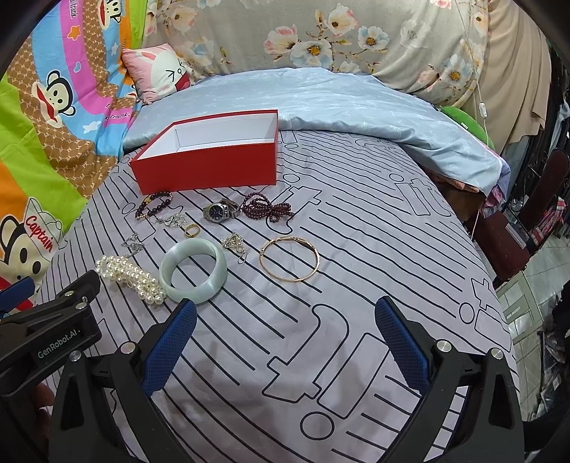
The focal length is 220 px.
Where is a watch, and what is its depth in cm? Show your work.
Pixel: (224, 209)
Edges: (204, 217), (238, 205)
Apparent span = √((238 − 204)² + (217 − 205)²) = 36 px
Physical span ≈ 4.6 cm
Depth = focal length × physical span / apparent span = 220 × 4.6 / 36 = 28.1 cm
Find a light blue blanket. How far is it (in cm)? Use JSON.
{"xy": [311, 98], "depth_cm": 57.1}
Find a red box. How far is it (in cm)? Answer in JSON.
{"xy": [232, 148], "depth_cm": 26.3}
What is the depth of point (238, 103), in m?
0.533
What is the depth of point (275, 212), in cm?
26.6
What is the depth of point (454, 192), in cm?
48.7
